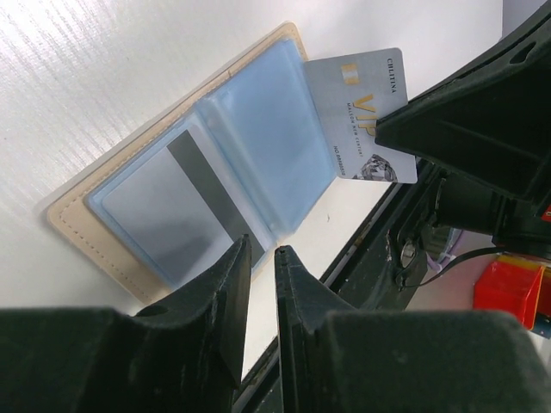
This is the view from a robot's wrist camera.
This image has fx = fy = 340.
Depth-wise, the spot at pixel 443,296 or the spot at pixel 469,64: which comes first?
The closer one is the spot at pixel 469,64.
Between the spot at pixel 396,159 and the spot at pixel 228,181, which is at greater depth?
The spot at pixel 396,159 is further.
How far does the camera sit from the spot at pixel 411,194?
Looks like 34.9 cm.
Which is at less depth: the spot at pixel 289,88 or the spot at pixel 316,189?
Looks like the spot at pixel 289,88.
